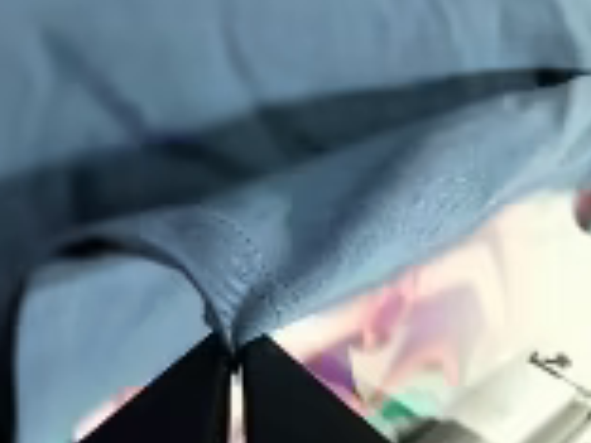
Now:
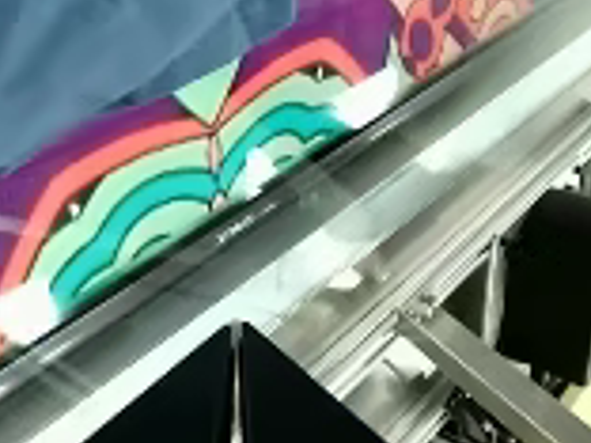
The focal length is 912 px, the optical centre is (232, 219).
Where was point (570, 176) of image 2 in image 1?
out of view
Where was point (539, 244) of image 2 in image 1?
out of view
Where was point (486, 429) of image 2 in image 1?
out of view
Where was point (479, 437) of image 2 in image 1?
out of view
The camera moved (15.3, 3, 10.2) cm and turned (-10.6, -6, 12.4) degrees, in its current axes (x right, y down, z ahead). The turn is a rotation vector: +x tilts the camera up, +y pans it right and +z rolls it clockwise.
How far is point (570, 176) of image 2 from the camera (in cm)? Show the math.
Match in image 1: out of view, so can't triangulate
Estimated depth ≈ 73.4 cm
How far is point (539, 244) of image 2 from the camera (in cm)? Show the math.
Match in image 1: out of view, so can't triangulate
Estimated depth ≈ 67.0 cm
